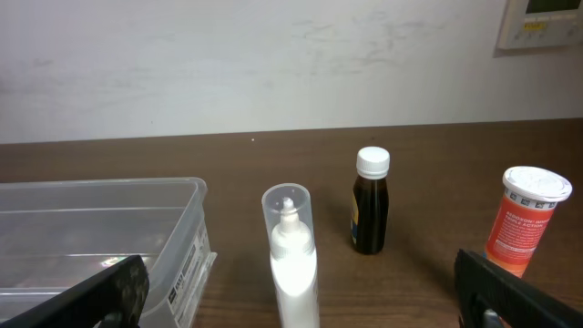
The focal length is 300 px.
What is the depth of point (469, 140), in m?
0.54
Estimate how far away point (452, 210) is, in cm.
37.0
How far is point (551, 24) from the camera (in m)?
0.50
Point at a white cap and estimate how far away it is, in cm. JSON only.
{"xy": [373, 158], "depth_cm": 27.4}
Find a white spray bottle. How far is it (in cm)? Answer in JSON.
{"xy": [286, 199], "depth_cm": 18.3}
